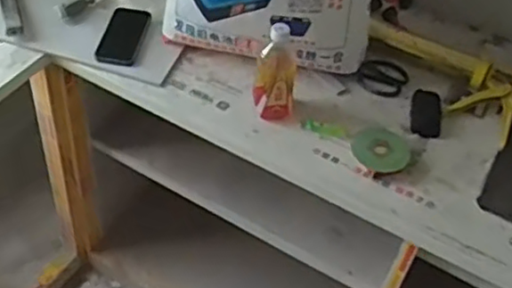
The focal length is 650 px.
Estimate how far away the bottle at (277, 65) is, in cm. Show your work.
Edge pixels: (281, 22), (269, 121)
Actual size parallel to the image plane ~ 16.5 cm
Size in pixels = sqrt((281 - 269)**2 + (121 - 22)**2) = 100 px
Depth = focal length * actual size / size in pixels = 650 * 16.5 / 100 = 107.2 cm
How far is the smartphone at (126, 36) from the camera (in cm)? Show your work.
Edge pixels: (133, 8), (111, 64)
Actual size parallel to the image plane ~ 11.4 cm
Size in pixels = sqrt((133 - 111)**2 + (64 - 8)**2) = 60 px
Depth = focal length * actual size / size in pixels = 650 * 11.4 / 60 = 123.5 cm
